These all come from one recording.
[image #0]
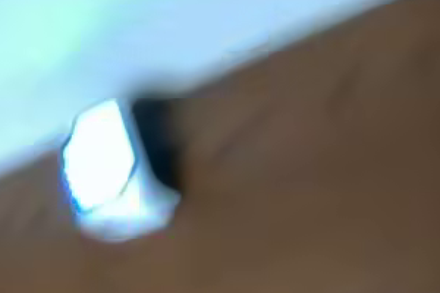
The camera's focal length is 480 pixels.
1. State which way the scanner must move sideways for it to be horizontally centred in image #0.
Right.
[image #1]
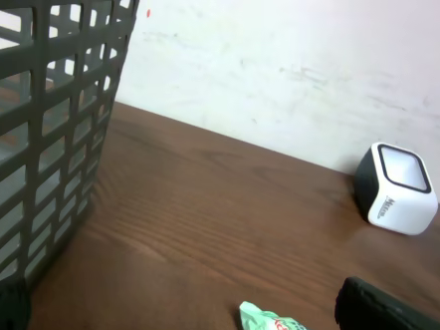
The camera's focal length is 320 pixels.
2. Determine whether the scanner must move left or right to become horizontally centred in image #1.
Left.
